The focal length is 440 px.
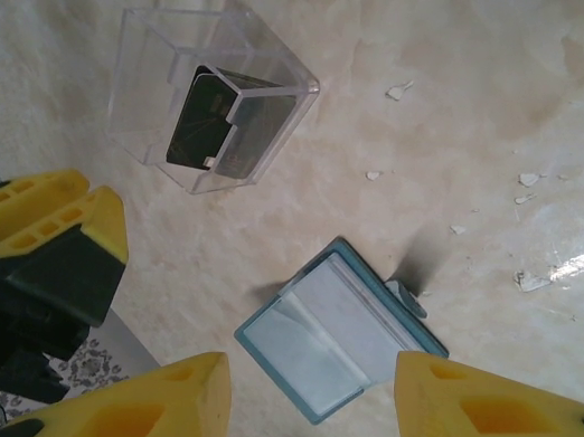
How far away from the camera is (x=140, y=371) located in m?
0.760

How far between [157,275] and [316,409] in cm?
26.5

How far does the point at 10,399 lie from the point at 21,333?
1.971 ft

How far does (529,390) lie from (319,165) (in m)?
0.209

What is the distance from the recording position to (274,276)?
0.368 meters

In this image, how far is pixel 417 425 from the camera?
0.249 ft

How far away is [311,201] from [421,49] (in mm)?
126

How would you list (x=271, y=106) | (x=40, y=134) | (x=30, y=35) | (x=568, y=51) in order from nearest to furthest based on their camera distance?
(x=568, y=51)
(x=271, y=106)
(x=30, y=35)
(x=40, y=134)

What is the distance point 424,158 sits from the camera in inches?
8.61

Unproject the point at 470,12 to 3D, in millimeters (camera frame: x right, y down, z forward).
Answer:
(72, -83, 170)

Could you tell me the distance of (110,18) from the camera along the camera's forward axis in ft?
1.080

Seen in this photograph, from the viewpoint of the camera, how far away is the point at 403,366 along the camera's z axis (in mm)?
84

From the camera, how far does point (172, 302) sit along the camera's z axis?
55.2 cm

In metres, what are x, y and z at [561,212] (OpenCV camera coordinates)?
(0.119, -0.002, 0.189)

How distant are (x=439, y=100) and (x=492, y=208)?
59 millimetres

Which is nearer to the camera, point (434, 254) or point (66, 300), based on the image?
point (66, 300)

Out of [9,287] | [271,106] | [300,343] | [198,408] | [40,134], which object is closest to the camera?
[198,408]

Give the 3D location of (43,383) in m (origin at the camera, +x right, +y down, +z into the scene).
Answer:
(-0.113, 0.075, 0.206)

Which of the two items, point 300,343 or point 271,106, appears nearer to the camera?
point 271,106

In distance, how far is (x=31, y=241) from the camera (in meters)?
0.207

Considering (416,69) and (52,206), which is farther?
(52,206)

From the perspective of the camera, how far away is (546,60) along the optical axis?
0.532 feet

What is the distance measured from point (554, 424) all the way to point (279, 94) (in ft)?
0.666
